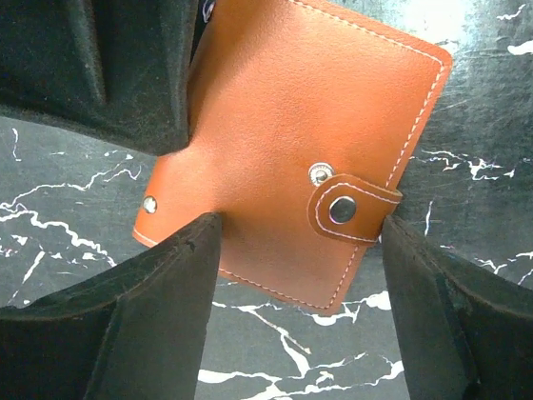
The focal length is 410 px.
Query: With respect to the gripper, is the snap-tab strap located on the left or on the right?
Result: right
Query: How far is it, along the gripper's heading, from the fingertips to the wallet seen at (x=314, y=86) in cm? Just the number.
Result: 2.9
Query: If I wanted my jaws lined up with the wallet, how far would I slide sideways in cm? Just the number. Count right as positive.
Result: 0.5
